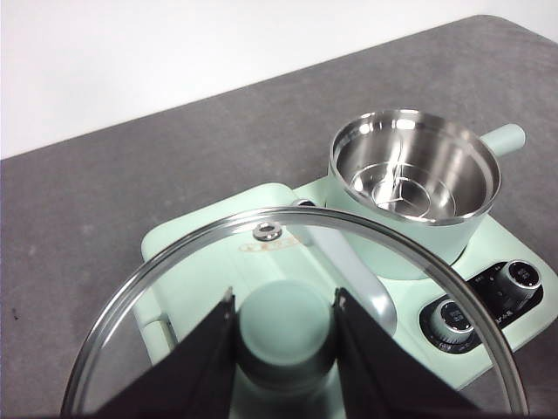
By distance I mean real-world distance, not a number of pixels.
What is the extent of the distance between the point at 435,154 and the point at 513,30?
65.5 centimetres

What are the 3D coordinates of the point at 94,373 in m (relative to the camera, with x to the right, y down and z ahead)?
(-0.070, 0.059, 0.145)

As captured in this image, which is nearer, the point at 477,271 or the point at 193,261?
the point at 193,261

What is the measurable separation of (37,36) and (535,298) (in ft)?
2.12

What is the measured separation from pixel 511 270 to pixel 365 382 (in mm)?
352

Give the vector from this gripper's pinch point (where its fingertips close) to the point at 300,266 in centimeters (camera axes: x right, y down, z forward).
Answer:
(1.2, 2.2, 23.4)

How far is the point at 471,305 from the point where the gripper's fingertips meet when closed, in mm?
81

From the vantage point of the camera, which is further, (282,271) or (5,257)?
(5,257)

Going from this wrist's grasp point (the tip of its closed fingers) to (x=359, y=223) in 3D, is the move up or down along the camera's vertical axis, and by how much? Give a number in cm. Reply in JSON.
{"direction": "up", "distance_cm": 2.3}

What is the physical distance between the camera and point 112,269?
17.95 inches

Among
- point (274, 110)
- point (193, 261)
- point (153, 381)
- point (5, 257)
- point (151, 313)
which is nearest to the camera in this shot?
point (153, 381)

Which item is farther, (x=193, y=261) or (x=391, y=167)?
(x=391, y=167)

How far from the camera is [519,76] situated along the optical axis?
74.8 centimetres

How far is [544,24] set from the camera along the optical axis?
1.01 m

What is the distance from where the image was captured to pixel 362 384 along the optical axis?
87mm

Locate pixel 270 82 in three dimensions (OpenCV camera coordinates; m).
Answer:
(-0.027, -0.234, 0.726)

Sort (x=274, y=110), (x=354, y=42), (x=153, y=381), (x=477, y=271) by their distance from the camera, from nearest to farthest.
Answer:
(x=153, y=381) → (x=477, y=271) → (x=274, y=110) → (x=354, y=42)

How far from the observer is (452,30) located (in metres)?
0.87

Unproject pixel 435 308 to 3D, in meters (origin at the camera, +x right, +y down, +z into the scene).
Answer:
(0.136, 0.089, 0.361)

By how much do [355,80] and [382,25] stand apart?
162 mm

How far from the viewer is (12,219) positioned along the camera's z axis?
1.656 feet

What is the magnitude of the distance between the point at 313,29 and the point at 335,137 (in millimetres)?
421

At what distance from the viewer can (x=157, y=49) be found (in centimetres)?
59.8

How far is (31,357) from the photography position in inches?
15.26

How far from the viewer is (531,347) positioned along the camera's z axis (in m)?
0.40

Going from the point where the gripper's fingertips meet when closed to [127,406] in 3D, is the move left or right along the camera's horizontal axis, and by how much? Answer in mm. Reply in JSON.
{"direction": "left", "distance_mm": 28}

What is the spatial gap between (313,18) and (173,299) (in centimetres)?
57.5
